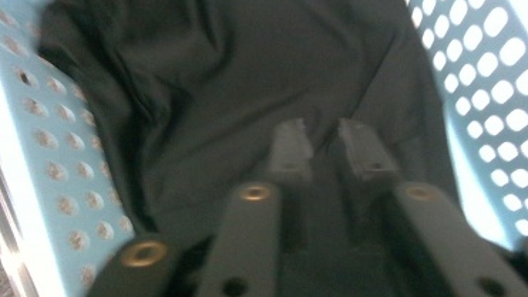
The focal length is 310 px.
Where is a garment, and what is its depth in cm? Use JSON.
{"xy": [205, 53], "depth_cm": 18.6}
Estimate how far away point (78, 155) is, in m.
0.142
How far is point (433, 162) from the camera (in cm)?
19.2
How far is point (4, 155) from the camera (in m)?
0.110
